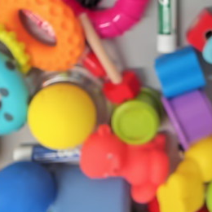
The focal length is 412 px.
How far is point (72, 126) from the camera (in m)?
0.37
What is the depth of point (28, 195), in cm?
39.0
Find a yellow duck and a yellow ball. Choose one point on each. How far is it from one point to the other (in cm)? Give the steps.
Yellow duck: pixel (190, 177), depth ≈ 38.6 cm
Yellow ball: pixel (62, 116), depth ≈ 36.5 cm
Difference in the image plane ≈ 12.9 cm
Depth difference = 38.6 - 36.5 = 2.1 cm
Total distance = √(difference in the image plane² + depth difference²) = √(12.9² + 2.1²) = 13.1 cm
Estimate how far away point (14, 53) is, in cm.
37.6
